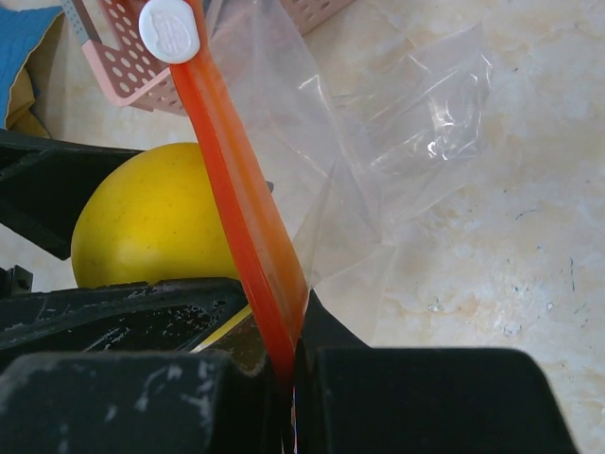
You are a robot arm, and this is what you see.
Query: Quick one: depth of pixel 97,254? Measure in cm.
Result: Its depth is about 12.0 cm.
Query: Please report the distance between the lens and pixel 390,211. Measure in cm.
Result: Maybe 31.1 cm.
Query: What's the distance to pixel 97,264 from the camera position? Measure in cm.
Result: 12.0 cm, roughly.
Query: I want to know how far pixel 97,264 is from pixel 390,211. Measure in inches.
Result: Roughly 9.4 in.
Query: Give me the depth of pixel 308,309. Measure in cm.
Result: It's roughly 10.3 cm from the lens.
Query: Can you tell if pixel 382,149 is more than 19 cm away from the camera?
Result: yes
